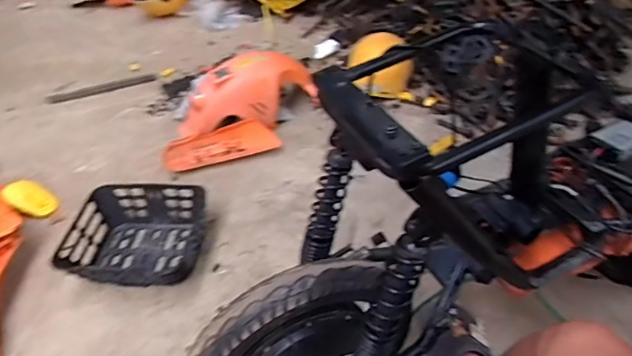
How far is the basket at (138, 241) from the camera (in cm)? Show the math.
Opposite edges: (64, 235), (205, 234)
True size ≈ 35.0 cm
Apparent size = √((205 − 64)² + (235 − 234)²) = 141 px
Focal length ≈ 480 px
Depth = focal length × true size / apparent size = 480 × 35.0 / 141 = 119.1 cm
